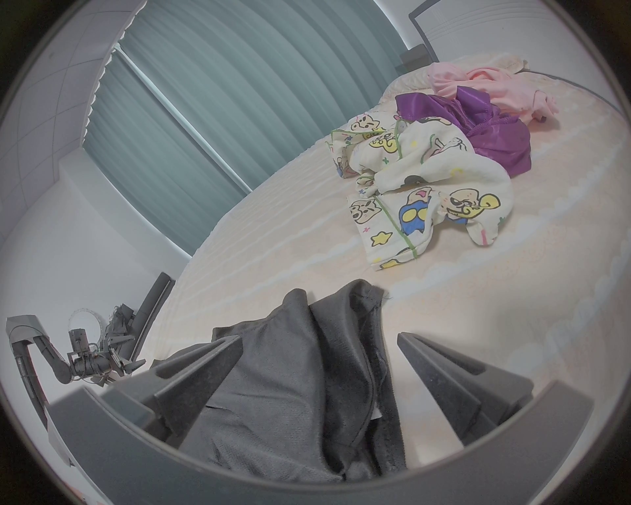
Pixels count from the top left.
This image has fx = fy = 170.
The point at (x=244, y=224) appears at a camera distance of 61.0 cm.
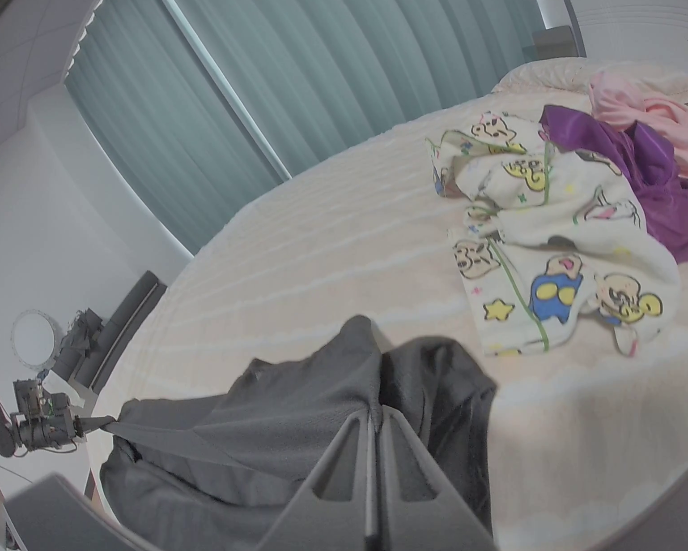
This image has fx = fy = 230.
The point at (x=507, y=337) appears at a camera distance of 11.5 cm.
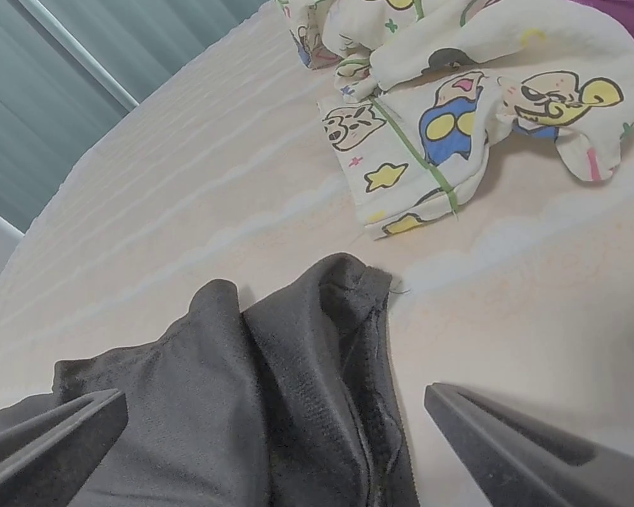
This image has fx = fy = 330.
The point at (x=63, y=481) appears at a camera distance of 5.1 cm.
